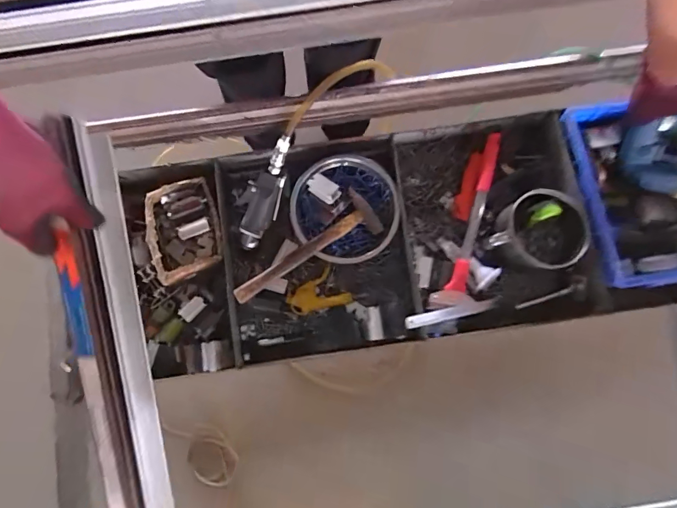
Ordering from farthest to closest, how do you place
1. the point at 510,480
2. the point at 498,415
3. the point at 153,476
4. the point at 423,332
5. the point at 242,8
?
the point at 498,415
the point at 510,480
the point at 423,332
the point at 153,476
the point at 242,8

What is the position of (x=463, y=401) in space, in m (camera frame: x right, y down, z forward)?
(0.346, 0.408, 1.175)

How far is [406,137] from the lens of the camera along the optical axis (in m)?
0.841

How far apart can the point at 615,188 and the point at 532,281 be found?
272 millimetres

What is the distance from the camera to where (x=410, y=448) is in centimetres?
119.3

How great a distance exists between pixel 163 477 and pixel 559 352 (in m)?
0.999

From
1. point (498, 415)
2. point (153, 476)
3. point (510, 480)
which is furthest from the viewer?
point (498, 415)

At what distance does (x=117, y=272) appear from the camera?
49.2cm

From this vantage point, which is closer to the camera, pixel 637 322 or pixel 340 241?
pixel 340 241

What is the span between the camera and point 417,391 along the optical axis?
1258mm

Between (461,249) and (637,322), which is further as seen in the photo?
(637,322)

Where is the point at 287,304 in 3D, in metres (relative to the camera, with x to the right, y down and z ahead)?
(-0.102, 0.098, 0.804)

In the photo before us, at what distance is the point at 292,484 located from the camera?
1228 millimetres

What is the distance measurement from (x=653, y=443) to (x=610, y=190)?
0.525m

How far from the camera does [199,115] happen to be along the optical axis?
2.187 ft

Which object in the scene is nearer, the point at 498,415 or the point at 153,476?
the point at 153,476

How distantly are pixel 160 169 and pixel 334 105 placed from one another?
36.0 cm

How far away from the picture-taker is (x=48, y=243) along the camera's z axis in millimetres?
434

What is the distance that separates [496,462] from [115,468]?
0.898 metres

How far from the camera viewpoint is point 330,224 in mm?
779

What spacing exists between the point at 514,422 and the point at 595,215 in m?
0.586

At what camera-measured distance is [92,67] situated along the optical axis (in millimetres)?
483

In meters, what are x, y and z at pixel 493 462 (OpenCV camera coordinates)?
(0.381, 0.516, 1.054)
